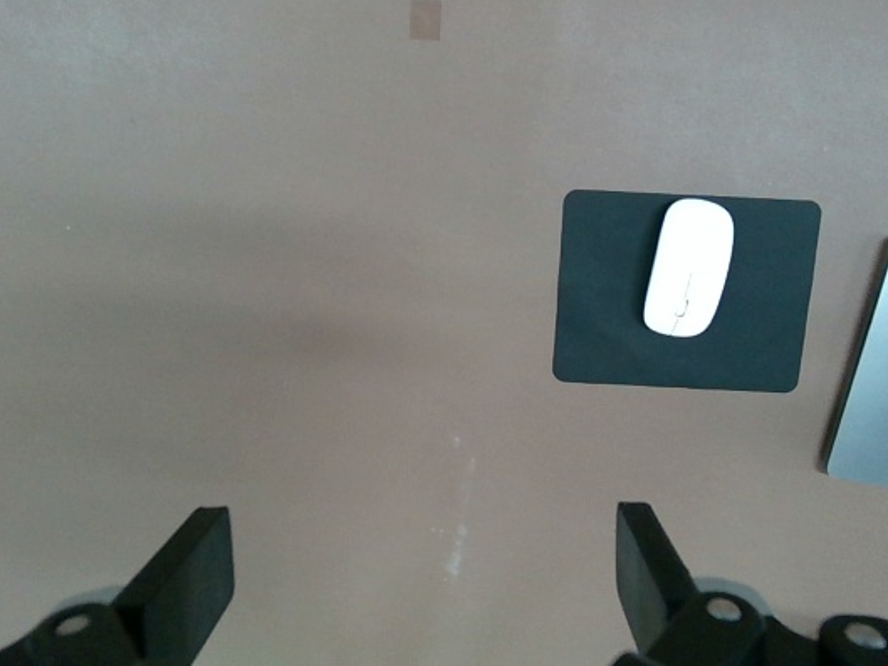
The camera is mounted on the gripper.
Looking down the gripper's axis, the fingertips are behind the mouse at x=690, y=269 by 359 millimeters.
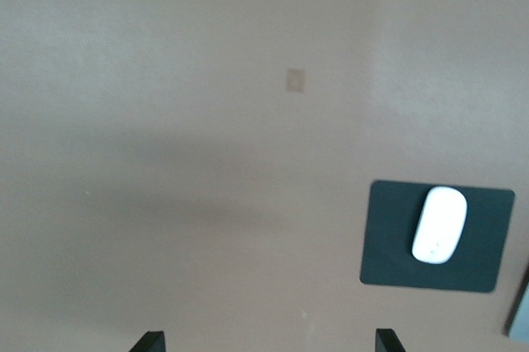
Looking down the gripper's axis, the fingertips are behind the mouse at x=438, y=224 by 338 millimeters.
